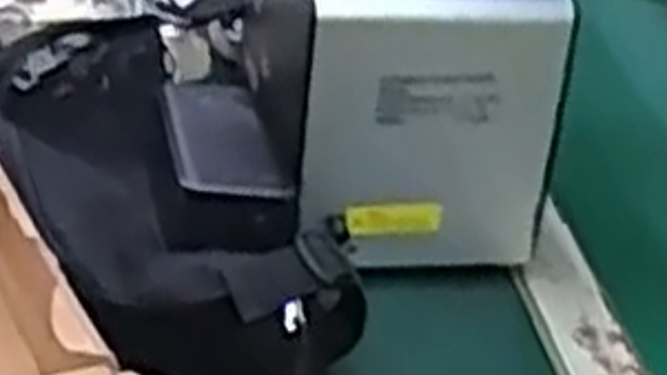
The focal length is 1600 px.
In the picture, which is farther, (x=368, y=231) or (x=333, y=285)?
(x=368, y=231)

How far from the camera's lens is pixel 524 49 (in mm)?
748

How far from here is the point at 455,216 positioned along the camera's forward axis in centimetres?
78.0

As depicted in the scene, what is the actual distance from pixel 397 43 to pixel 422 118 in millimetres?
39

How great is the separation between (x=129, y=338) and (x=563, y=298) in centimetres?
23.3

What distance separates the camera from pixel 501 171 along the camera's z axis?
0.772 meters

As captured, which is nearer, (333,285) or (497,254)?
(333,285)

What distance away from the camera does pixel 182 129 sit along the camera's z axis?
2.504 ft

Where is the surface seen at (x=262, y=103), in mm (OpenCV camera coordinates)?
(-36, -42, 805)

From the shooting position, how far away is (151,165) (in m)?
0.841

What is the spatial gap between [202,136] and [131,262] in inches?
3.81

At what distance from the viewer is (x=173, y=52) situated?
91.9 cm

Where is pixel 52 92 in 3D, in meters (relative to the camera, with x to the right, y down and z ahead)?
(-0.148, -0.050, 0.842)

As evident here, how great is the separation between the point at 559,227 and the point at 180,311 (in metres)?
0.225

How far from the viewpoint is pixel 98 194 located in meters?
0.764

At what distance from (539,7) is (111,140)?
9.51 inches

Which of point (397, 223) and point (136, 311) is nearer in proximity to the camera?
point (136, 311)

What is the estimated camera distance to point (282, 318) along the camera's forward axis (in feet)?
2.211

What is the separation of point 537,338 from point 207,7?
12.45 inches

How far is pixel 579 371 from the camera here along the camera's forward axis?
2.452ft

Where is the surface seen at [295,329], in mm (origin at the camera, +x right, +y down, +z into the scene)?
(-16, 60, 676)
